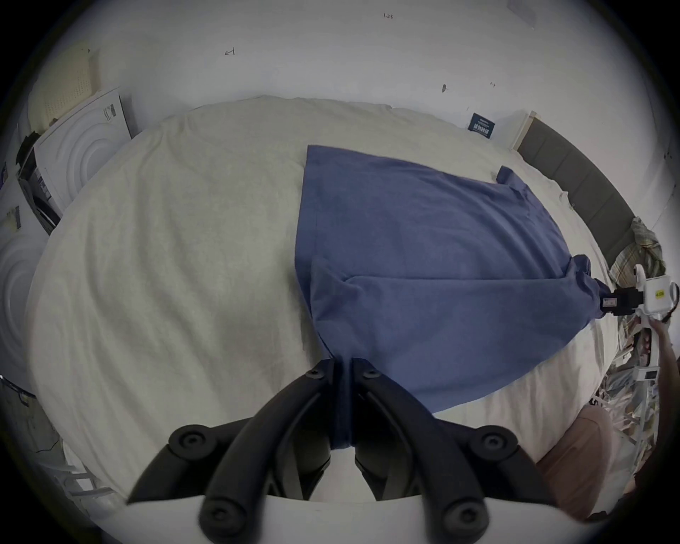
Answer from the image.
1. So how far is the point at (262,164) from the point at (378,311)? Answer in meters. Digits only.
0.27
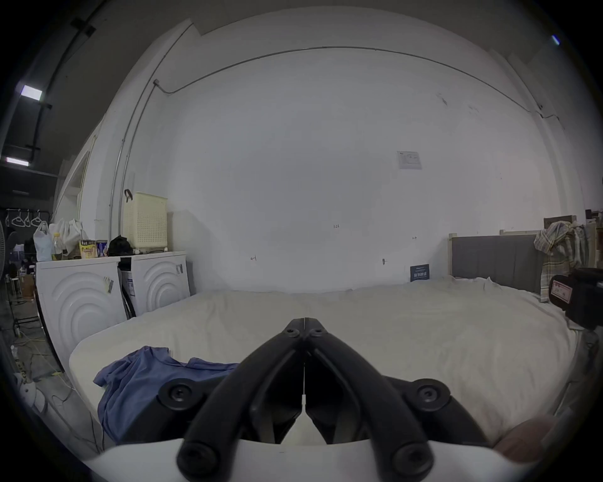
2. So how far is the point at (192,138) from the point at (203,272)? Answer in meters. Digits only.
1.39
